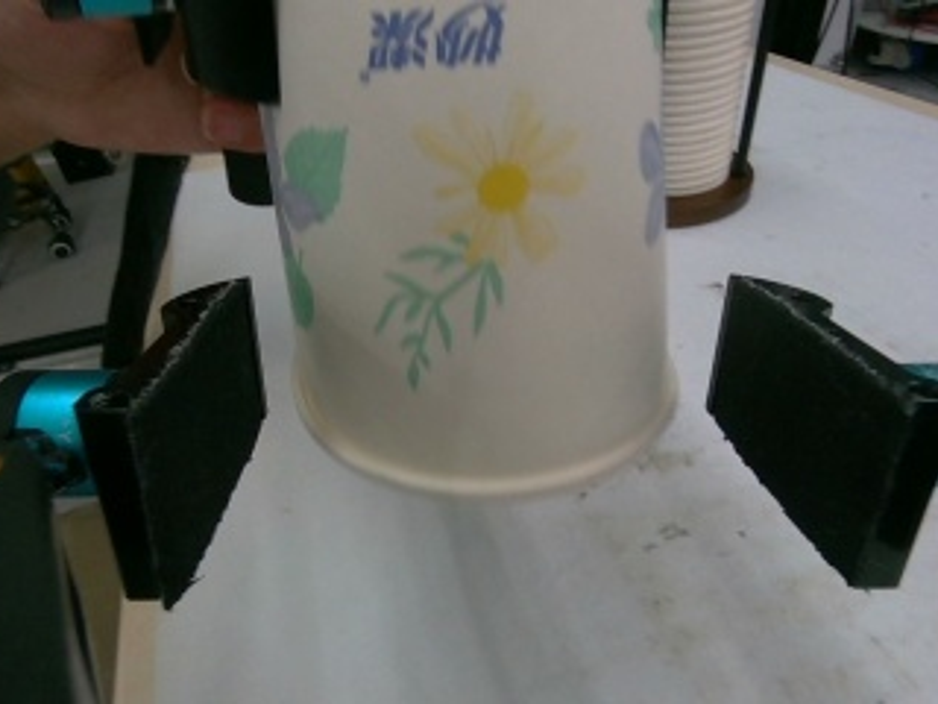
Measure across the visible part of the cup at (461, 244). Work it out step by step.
True size ≈ 6.0 cm
Endpoints: (284, 252), (659, 236)
Apparent size = √((659 − 284)² + (252 − 236)²) = 375 px
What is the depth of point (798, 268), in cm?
30.7
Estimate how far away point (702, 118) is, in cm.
32.6
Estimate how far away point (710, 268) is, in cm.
31.5
